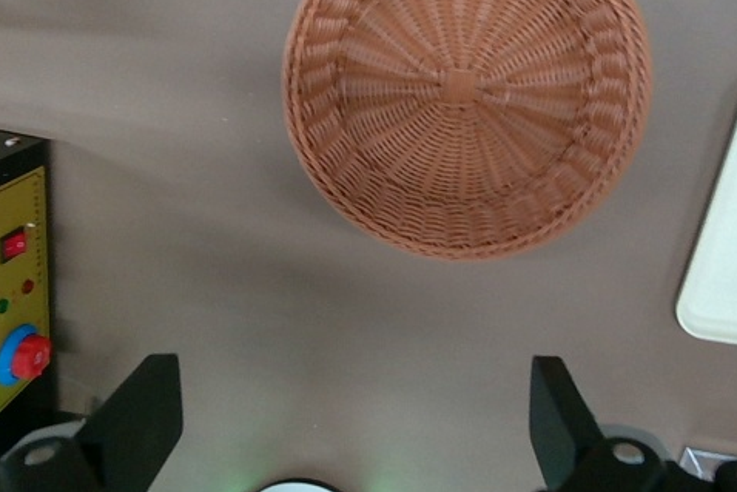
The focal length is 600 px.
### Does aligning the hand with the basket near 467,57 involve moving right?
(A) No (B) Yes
(B)

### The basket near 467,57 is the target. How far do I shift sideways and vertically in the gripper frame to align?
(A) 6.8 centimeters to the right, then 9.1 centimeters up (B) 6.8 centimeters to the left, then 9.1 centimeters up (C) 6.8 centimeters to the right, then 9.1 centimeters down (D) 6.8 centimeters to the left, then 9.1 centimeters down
(A)

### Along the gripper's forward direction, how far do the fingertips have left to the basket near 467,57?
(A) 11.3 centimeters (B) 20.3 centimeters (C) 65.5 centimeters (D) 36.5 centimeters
(D)

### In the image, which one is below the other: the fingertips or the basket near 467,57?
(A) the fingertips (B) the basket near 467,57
(A)

